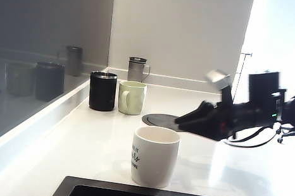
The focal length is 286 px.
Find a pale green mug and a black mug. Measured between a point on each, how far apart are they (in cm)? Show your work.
Pale green mug: at (132, 97), depth ~ 87.3 cm
Black mug: at (102, 91), depth ~ 88.1 cm
Gap in the image plane ~ 9.4 cm
Depth gap = 88.1 - 87.3 = 0.8 cm
Distance = sqrt(gap in the image plane**2 + depth gap**2) = sqrt(9.4**2 + 0.8**2) = 9.4 cm
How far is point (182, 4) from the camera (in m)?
1.27
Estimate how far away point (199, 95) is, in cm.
129.4
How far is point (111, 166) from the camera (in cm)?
58.1
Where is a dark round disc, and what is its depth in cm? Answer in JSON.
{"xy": [160, 120], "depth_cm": 88.7}
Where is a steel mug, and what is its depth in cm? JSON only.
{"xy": [138, 69], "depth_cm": 129.3}
